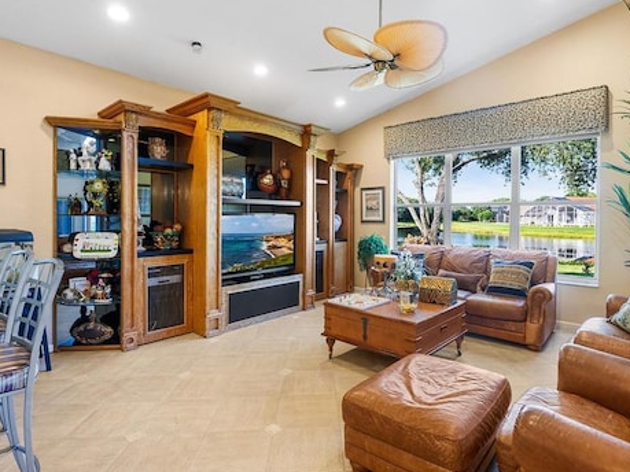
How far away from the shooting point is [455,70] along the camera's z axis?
456cm

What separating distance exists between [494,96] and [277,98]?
2.77m

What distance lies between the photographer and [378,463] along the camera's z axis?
1762mm

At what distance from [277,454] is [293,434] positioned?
0.63 ft

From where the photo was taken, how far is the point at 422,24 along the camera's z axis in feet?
7.04

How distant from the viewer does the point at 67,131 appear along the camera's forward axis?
3744 millimetres

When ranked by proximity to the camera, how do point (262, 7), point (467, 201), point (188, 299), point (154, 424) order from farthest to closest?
point (467, 201) > point (188, 299) > point (262, 7) > point (154, 424)

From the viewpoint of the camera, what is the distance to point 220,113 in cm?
390

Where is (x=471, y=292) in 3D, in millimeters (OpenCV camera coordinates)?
(1814, 651, 4103)

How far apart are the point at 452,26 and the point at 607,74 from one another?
1743 mm

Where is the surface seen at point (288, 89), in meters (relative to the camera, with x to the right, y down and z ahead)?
(-0.30, -1.84, 4.60)

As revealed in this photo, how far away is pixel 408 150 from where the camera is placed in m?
5.30

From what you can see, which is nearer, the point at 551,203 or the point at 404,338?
the point at 404,338

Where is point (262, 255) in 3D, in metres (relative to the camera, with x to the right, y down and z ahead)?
(-0.62, 0.24, 4.72)

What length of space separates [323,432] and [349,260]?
13.0 ft

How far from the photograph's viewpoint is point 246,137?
488 cm

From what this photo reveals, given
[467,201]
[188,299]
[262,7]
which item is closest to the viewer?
[262,7]

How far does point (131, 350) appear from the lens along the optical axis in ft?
12.2

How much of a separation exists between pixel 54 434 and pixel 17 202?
2.17 metres

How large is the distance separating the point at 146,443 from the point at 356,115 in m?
4.85

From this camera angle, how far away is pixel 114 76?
3950 mm

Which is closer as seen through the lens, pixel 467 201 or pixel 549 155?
pixel 549 155

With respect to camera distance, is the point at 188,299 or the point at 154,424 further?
the point at 188,299
